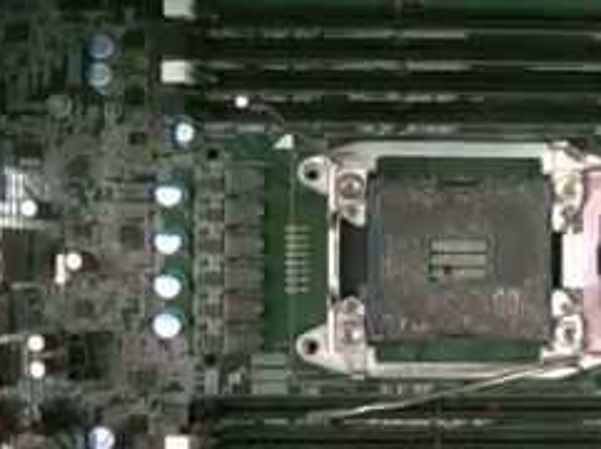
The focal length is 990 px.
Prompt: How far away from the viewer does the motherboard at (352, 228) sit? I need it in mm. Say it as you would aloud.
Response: three hundred seventeen millimetres

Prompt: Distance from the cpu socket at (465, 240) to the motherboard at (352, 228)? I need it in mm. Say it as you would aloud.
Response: thirty-six millimetres

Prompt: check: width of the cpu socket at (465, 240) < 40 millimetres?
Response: no

